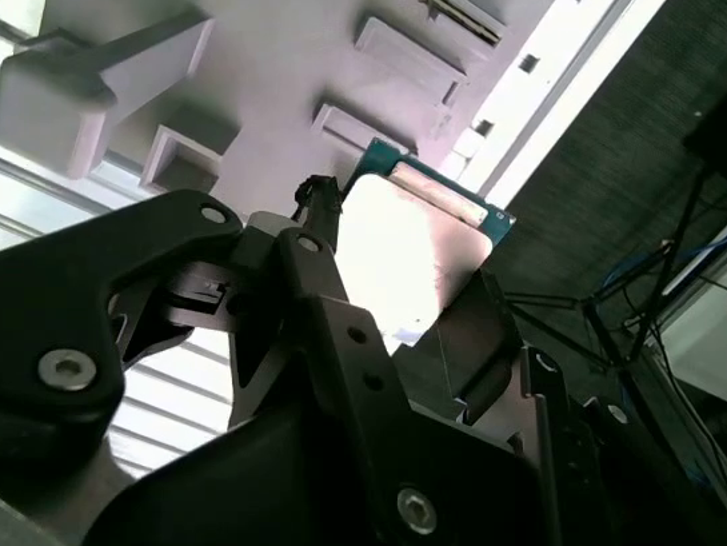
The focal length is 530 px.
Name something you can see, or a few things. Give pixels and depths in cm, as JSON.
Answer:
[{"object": "cpu", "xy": [412, 252], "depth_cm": 14.9}]

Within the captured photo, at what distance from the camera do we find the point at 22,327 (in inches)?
2.60

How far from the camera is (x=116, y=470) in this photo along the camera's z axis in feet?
0.22

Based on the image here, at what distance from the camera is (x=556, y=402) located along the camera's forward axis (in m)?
0.10

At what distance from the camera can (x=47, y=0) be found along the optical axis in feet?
0.86

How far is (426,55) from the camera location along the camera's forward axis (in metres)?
0.26

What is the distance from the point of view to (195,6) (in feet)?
0.86

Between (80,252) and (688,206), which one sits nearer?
(80,252)

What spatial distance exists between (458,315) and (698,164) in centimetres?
127.4

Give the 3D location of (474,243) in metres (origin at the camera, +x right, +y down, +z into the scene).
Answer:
(0.031, -0.008, 0.146)

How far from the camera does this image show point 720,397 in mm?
1369

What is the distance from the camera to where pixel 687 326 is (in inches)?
48.82

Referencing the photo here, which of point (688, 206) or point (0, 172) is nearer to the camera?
point (0, 172)

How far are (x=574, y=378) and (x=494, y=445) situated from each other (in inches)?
61.61

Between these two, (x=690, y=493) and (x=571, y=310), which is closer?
(x=690, y=493)

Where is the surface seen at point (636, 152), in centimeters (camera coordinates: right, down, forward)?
(60.2, -26.4, 115.9)

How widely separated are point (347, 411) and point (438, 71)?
22.9 centimetres

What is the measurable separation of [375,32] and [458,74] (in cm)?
4.6
